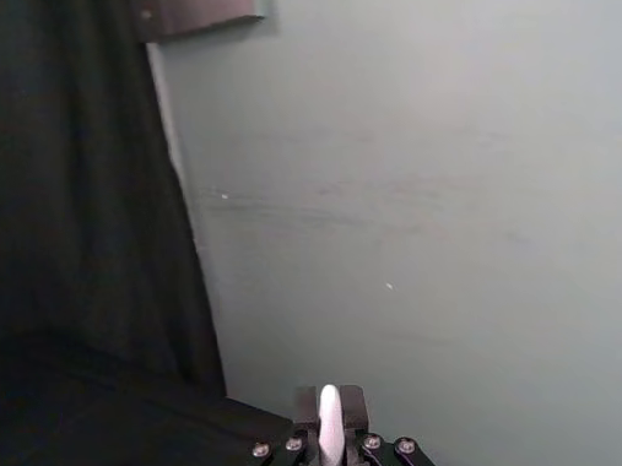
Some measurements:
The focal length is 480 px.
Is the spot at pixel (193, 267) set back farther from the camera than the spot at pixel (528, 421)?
Yes
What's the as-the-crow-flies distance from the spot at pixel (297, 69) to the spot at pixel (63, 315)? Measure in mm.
633 mm
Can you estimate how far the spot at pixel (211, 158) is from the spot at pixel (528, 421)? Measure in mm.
690 mm
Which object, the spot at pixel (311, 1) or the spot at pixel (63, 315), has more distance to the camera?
The spot at pixel (63, 315)
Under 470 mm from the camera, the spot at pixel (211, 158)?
No
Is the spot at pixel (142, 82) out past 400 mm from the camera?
Yes
